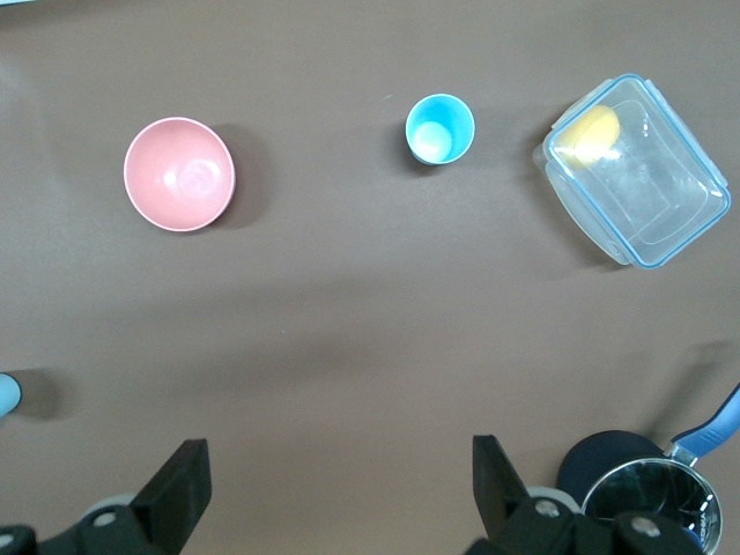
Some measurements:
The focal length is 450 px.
I want to know how far the surface at (x=704, y=63) is from the camera. (in centimeters) Answer: Approximately 55.7 centimeters.
Along the viewing direction, how far away is the surface at (x=556, y=367)? (in centimeters) Answer: Approximately 60.5 centimeters.
Is the surface at (x=165, y=142) out past 90 centimeters from the camera? True or false? Answer: False.
How far from the camera would you say the surface at (x=593, y=227) is? (in centimeters) Answer: Approximately 52.2 centimeters.
Based on this photo, what's the distance between the surface at (x=526, y=156) and the surface at (x=593, y=227)? (in centimeters) Answer: Approximately 12.6 centimeters.
If I drew a straight line from the surface at (x=165, y=142) to the surface at (x=343, y=37), how long would it be? (in centimeters) Answer: Approximately 25.9 centimeters.
distance the surface at (x=392, y=124) and the surface at (x=556, y=367)
(in centimeters) Answer: Approximately 39.1 centimeters.
